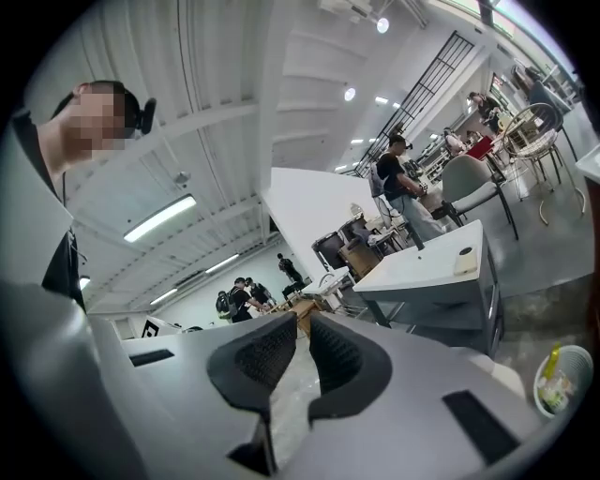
Seen from the camera, of the point at <355, 305> and the point at <361, 230> the further one is the point at <361, 230>.
Seen from the camera, of the point at <244, 194> and the point at <227, 251> the further one is the point at <227, 251>.
Seen from the camera, of the point at <240, 180> and the point at <220, 267> the further one is the point at <220, 267>.
The point at <218, 262> lies at roughly 4.14 m from the camera.
A string stretched from the point at <361, 230> to the point at <220, 267> would measure 4.34 m.
